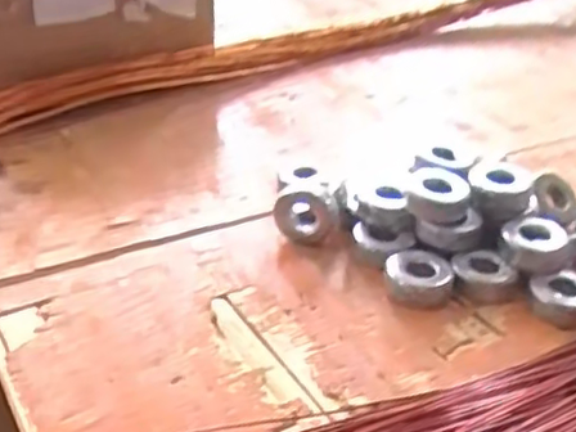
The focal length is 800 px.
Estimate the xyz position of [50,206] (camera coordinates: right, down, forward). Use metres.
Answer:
(-0.211, -0.009, 0.714)

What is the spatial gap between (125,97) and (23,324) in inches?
14.73

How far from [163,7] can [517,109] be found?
0.433 meters

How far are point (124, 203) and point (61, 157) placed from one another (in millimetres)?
115

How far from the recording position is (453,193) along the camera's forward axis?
2.091 feet

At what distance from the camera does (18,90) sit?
839 millimetres

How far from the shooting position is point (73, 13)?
34.67 inches

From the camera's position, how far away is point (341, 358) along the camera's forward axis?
553mm

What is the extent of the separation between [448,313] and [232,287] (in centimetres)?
16.6

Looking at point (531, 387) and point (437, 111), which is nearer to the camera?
point (531, 387)

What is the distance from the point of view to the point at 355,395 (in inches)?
20.61

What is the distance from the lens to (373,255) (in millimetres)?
648

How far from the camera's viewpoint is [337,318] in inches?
23.18

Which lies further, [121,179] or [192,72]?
[192,72]

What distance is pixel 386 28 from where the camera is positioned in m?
1.116

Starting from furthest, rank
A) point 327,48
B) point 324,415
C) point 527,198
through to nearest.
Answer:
point 327,48 > point 527,198 > point 324,415

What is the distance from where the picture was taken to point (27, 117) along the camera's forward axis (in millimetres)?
829

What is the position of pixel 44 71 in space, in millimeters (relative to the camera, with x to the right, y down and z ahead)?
(-265, -158, 875)

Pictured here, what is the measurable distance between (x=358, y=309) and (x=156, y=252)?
0.578 ft

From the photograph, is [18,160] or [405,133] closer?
[18,160]

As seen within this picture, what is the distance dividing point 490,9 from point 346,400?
851 mm

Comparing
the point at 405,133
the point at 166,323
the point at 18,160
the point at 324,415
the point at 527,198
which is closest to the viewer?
the point at 324,415

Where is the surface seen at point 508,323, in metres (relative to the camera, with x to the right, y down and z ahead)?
(0.164, 0.080, 0.589)
